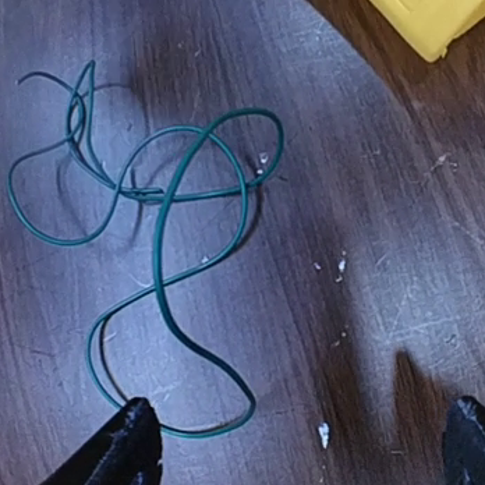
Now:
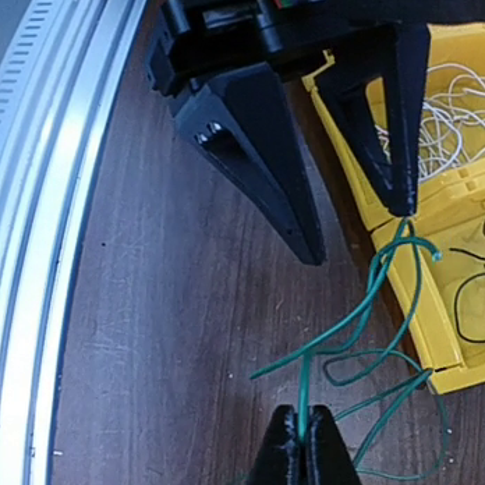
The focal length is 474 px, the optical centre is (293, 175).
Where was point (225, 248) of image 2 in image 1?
[71, 6]
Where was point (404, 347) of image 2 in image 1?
[365, 24]
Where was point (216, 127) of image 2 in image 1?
out of view
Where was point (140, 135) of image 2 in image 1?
out of view
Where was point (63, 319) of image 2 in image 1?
out of view
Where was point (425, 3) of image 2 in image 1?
moved
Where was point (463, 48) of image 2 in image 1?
out of view
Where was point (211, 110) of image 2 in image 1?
out of view
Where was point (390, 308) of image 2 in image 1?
out of view
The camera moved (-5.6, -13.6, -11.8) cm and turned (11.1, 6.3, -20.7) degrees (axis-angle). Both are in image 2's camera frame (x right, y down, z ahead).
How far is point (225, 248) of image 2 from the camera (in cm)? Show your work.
Match in image 1: (71, 6)
Lens distortion: too large to triangulate
Depth by eye ≈ 33.4 cm
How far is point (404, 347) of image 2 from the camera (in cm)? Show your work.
Match in image 1: (365, 24)
Lens distortion: too large to triangulate
Depth by eye ≈ 31.2 cm
